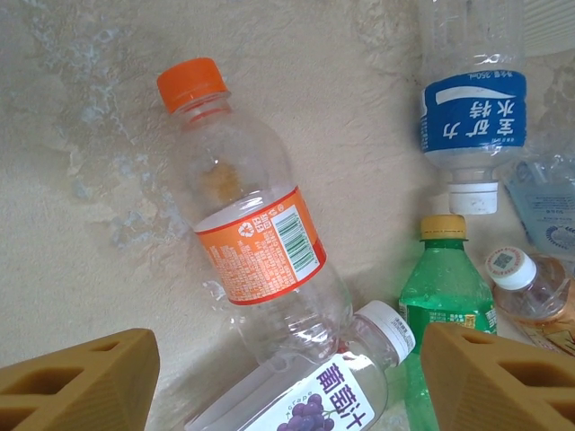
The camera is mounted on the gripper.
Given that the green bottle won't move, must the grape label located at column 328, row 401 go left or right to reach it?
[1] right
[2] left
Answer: 1
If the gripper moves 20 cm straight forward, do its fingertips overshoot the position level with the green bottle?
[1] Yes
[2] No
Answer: 1
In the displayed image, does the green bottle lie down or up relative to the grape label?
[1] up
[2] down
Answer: 1
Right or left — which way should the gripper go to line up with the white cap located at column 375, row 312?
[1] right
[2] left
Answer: 1
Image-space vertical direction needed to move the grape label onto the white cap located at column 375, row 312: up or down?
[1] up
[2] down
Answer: 1
